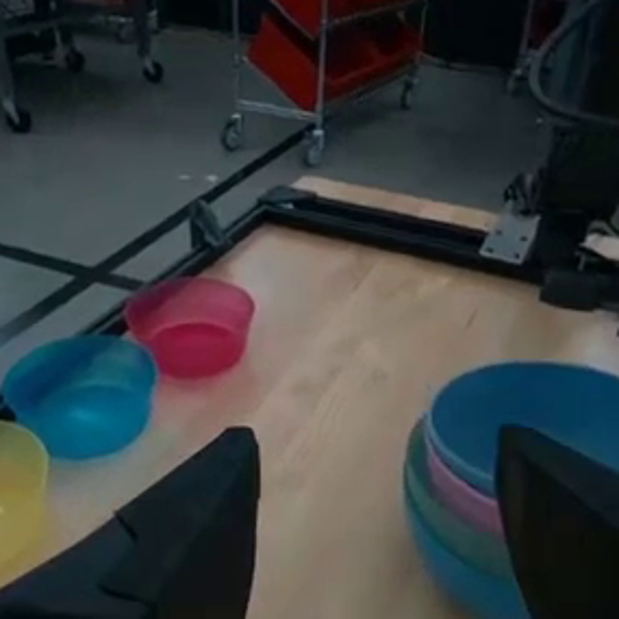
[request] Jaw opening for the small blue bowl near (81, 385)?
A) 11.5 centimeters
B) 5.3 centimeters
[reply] A
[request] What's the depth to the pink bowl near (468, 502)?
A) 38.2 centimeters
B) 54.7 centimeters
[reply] A
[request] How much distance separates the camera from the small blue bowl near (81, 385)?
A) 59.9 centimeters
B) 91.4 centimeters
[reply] A
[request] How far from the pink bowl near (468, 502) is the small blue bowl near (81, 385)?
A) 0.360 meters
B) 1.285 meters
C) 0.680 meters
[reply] A
